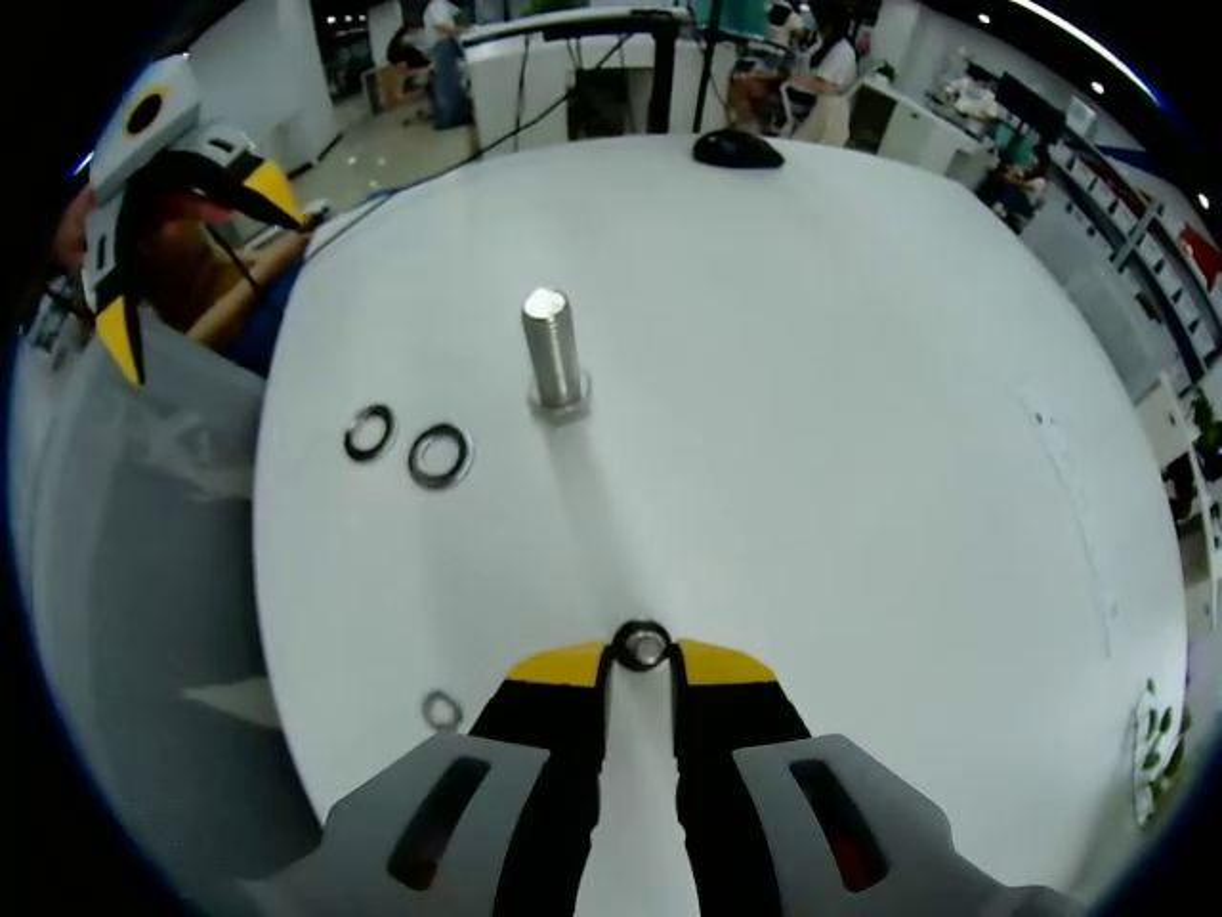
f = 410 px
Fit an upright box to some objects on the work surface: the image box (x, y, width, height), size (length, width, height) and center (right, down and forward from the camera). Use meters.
silver metal bolt: [523, 288, 67, 134], [0.028, 0.020, 0.067], [-0.025, -0.041, 0.172] m

